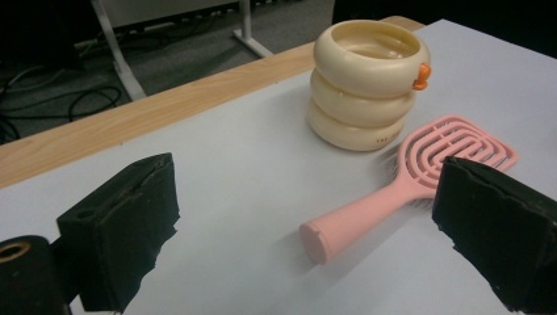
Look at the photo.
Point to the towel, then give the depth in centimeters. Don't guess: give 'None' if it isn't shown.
None
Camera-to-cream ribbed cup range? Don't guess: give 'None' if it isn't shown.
About 22.9 cm.
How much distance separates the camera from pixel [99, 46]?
About 163.5 cm.
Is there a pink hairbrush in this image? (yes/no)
Yes.
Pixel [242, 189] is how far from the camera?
About 25.4 cm.
